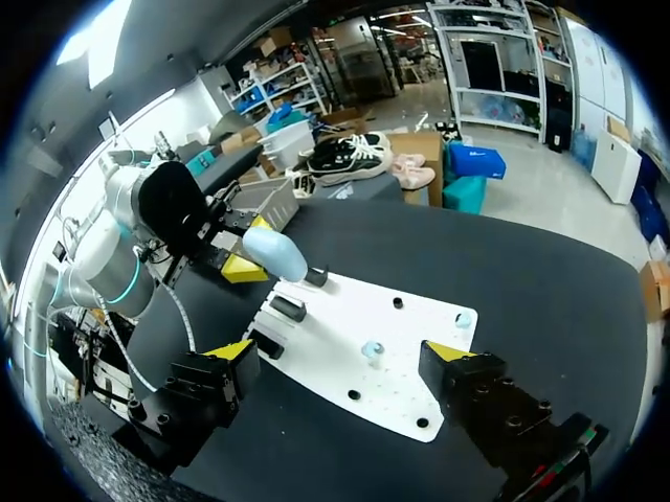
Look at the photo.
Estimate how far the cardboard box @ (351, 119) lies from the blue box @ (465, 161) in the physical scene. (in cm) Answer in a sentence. Measured in 3D, the distance from the blue box @ (465, 161) to the cardboard box @ (351, 119) is 182.9 centimeters.
